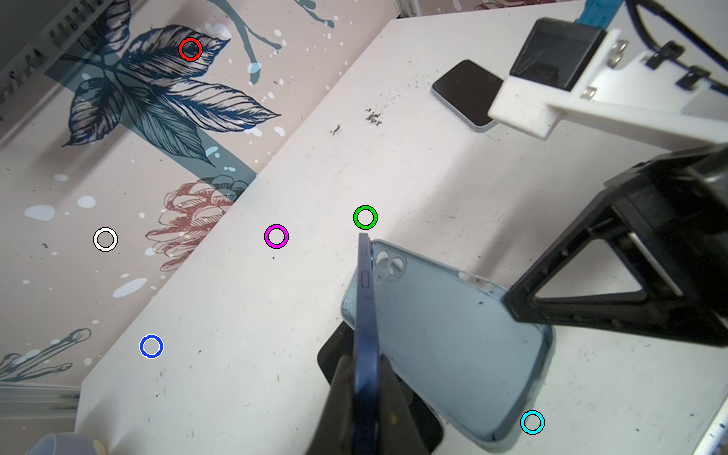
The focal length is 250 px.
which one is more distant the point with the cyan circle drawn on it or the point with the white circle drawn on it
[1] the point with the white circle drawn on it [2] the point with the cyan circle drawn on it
1
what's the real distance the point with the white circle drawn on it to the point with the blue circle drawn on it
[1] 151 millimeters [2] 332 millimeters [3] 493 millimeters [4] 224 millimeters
4
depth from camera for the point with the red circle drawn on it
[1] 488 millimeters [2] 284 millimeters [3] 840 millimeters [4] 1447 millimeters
1
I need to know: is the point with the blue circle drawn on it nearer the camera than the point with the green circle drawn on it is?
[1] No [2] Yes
1
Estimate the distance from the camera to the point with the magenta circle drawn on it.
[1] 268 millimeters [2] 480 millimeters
2
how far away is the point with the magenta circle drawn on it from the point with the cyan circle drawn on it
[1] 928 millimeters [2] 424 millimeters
2
